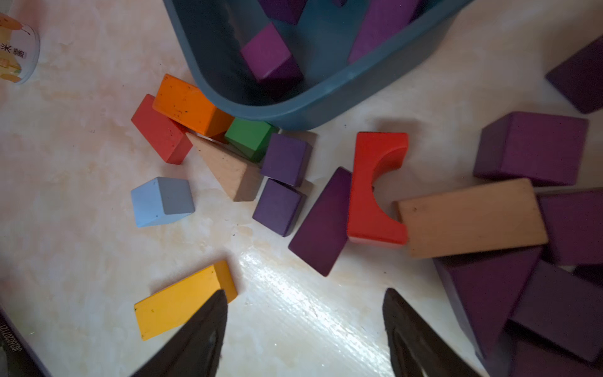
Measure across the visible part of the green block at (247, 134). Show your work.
Physical size: about 3.3 cm
Edges: (230, 125), (267, 146)
Size in the image = sqrt((267 - 230)^2 + (146 - 125)^2) = 43 px
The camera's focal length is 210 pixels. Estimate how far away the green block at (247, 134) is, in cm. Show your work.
Depth = focal length * physical size / size in the image = 210 * 3.3 / 43 = 16.1 cm
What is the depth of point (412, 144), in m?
0.141
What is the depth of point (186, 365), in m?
0.069
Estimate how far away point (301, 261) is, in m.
0.157
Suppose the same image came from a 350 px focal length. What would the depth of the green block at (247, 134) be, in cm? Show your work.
Depth = focal length * physical size / size in the image = 350 * 3.3 / 43 = 26.9 cm
